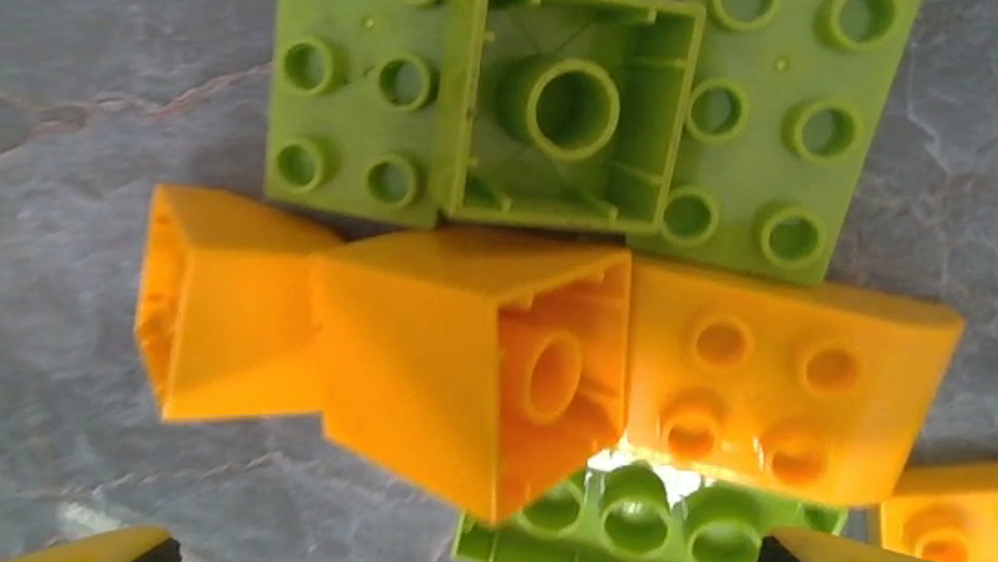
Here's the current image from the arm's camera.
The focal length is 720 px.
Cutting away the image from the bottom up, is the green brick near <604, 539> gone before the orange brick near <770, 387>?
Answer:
Yes
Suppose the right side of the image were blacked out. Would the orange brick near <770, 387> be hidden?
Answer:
Yes
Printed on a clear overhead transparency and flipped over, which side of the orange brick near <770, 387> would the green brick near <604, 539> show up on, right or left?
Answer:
Right
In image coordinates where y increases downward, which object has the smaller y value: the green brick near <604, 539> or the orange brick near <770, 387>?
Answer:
The orange brick
